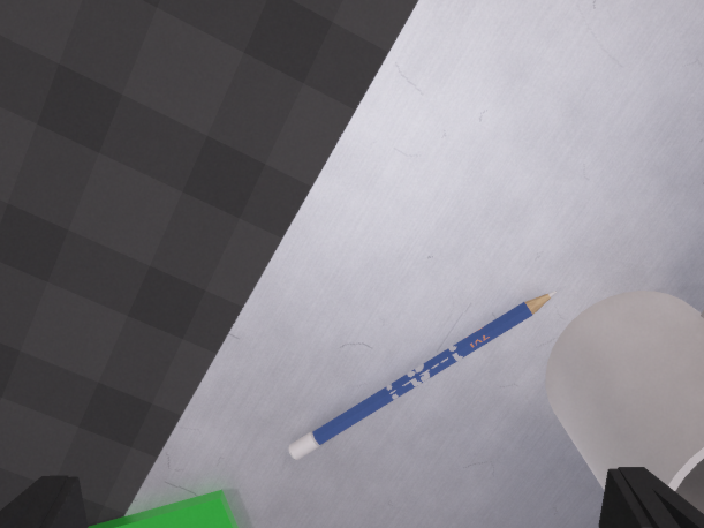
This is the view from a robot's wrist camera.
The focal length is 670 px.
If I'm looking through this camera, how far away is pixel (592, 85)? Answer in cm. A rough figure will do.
25 cm

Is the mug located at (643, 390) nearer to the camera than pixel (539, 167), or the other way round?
The mug located at (643, 390)

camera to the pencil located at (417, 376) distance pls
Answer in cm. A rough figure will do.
28 cm

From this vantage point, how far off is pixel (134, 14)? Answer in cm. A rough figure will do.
24 cm

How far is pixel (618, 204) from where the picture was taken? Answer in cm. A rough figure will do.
27 cm

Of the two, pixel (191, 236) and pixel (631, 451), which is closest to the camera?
Pixel (631, 451)

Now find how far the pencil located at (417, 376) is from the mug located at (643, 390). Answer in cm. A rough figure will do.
9 cm

